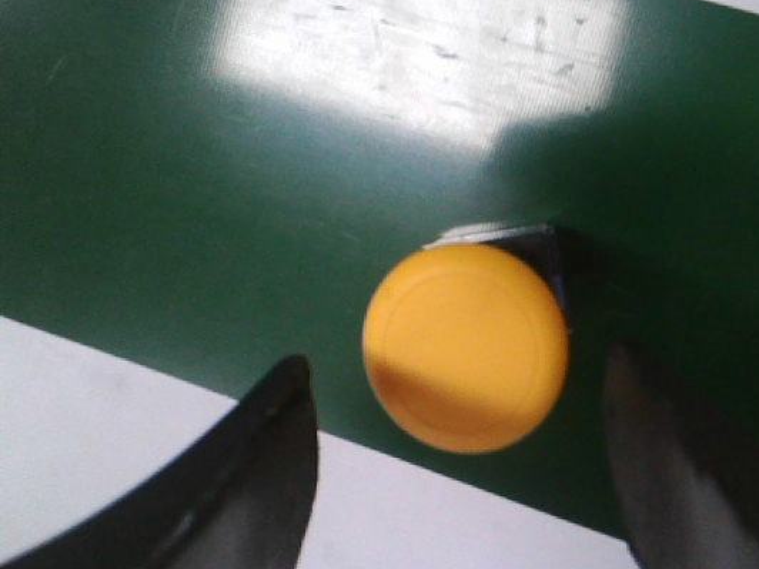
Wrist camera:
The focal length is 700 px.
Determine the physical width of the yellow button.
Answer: 3.5 cm
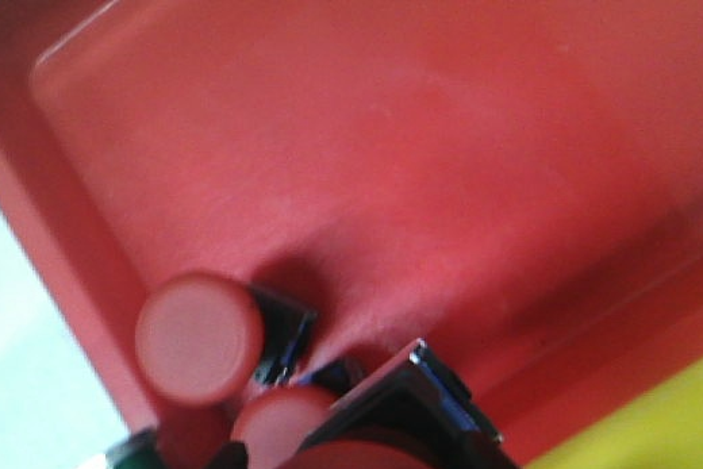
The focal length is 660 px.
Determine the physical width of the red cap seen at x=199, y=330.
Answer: 3.7 cm
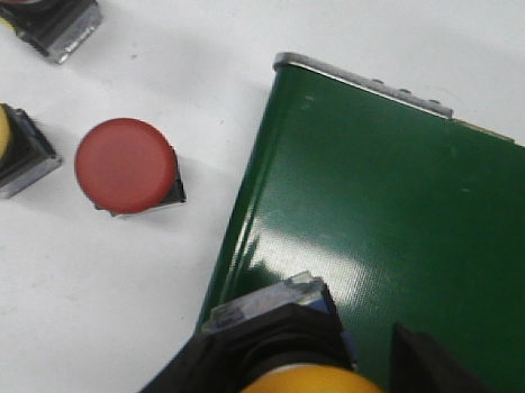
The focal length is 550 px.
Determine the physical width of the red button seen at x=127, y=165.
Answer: 3.8 cm
